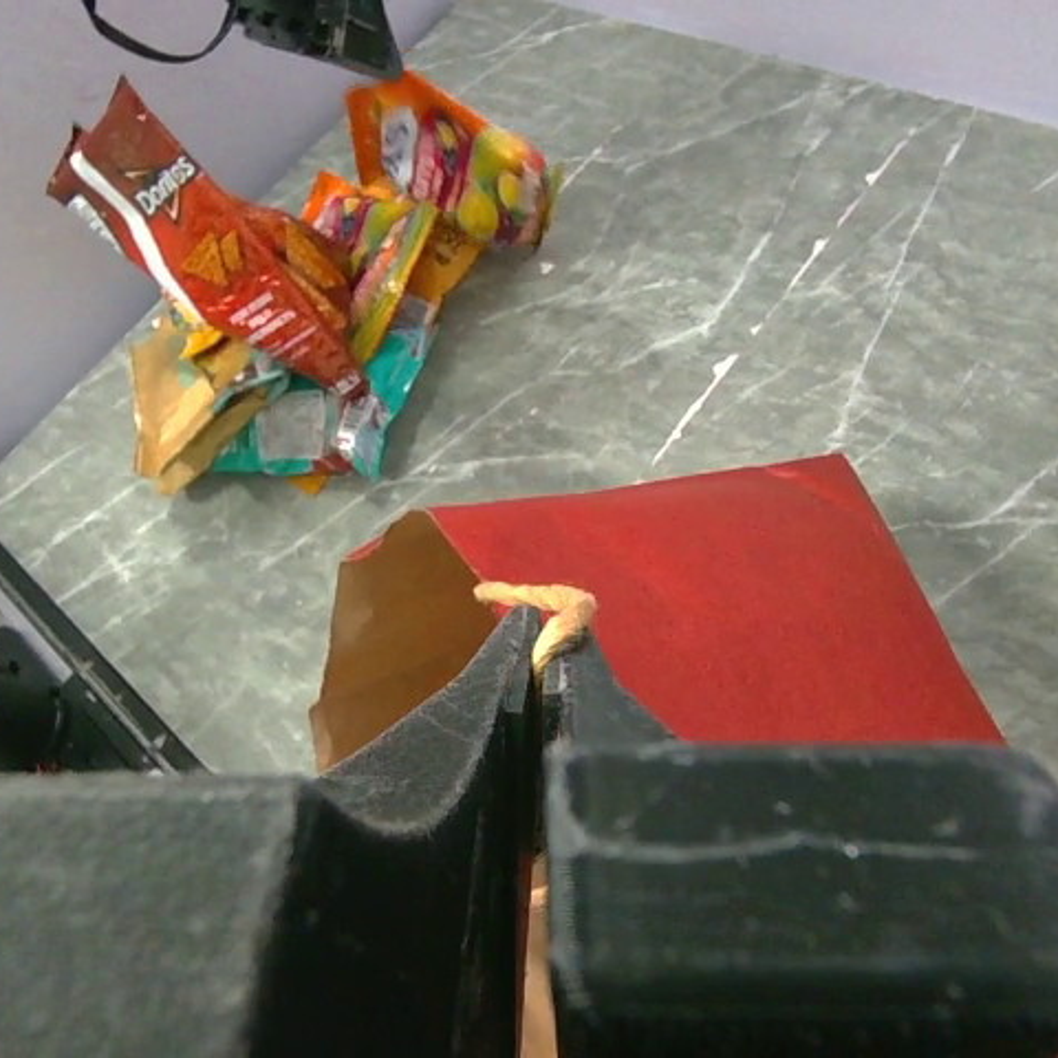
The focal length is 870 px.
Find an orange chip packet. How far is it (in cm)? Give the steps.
Location: (441, 153)
Edges: (347, 107), (549, 210)
Span in pixels = √((549 − 347)² + (210 − 107)²) = 227 px
Actual span ≈ 15.9 cm
Depth = focal length × actual span ÷ span in pixels = 870 × 15.9 ÷ 227 = 60.9 cm
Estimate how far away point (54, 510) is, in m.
0.70
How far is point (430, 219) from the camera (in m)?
0.63
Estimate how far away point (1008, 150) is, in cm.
61.3
